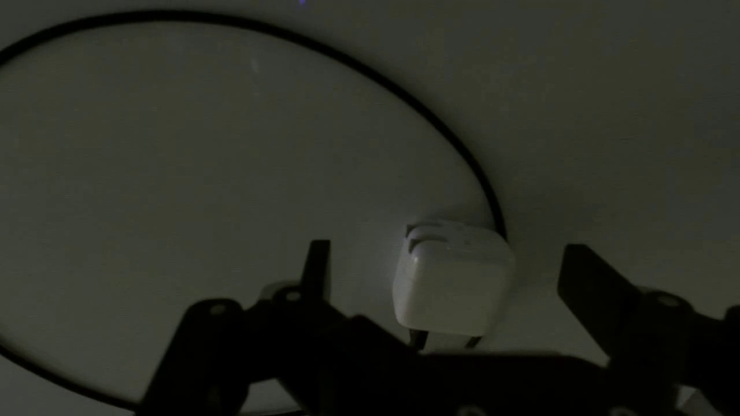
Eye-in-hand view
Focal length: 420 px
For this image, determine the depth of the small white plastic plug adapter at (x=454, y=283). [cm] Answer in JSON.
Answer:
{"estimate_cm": 18.7}
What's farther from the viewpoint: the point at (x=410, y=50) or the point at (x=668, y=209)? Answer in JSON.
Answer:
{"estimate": "point at (x=668, y=209)"}
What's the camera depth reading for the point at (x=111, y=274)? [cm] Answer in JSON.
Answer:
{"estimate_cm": 20.5}
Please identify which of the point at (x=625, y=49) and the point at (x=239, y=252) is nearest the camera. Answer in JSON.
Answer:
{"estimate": "point at (x=625, y=49)"}
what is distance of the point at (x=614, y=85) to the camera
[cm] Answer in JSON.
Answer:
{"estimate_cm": 17.8}
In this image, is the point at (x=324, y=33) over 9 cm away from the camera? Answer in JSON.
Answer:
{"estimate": true}
